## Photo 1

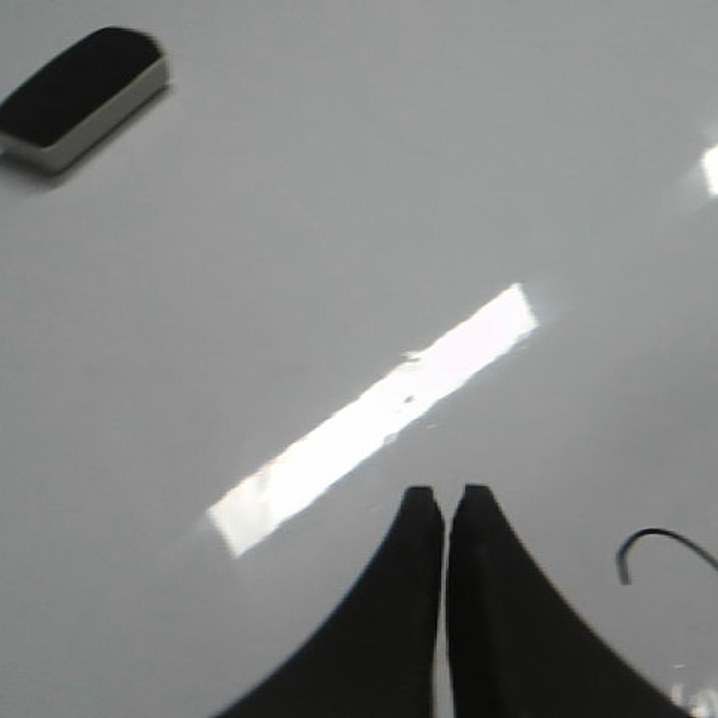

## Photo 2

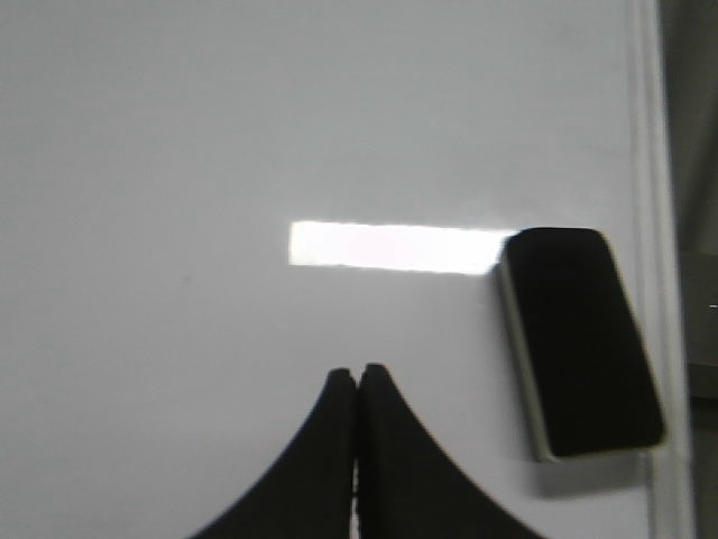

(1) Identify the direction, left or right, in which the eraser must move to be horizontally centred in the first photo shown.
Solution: Right.
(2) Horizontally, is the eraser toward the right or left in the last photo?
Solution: Right.
